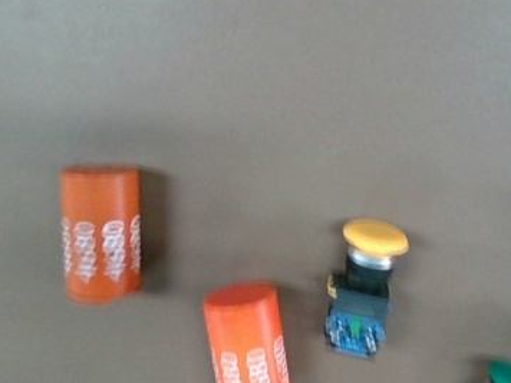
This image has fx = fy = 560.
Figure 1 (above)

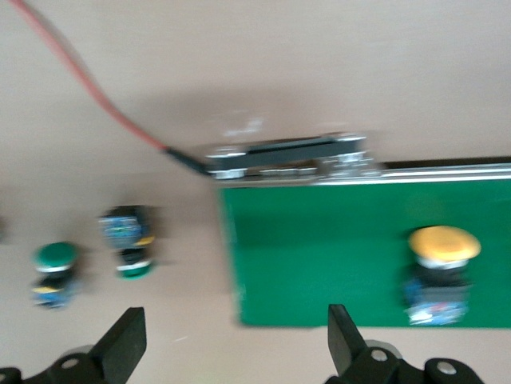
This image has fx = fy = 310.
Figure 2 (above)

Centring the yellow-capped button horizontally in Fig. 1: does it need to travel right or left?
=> left
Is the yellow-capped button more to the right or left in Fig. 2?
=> right
